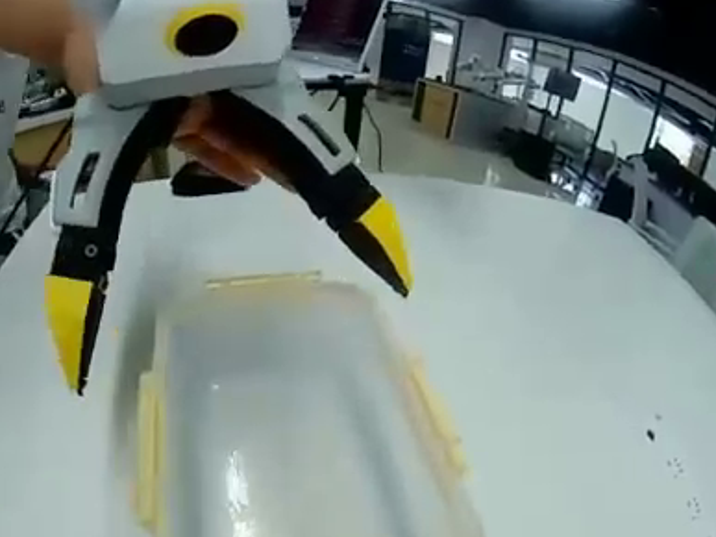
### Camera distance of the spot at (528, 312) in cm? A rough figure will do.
36 centimetres.

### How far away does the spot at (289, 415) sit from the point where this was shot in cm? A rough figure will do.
22 centimetres.

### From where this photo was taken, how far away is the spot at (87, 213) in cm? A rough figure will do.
13 centimetres.

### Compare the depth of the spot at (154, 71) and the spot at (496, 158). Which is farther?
The spot at (496, 158).

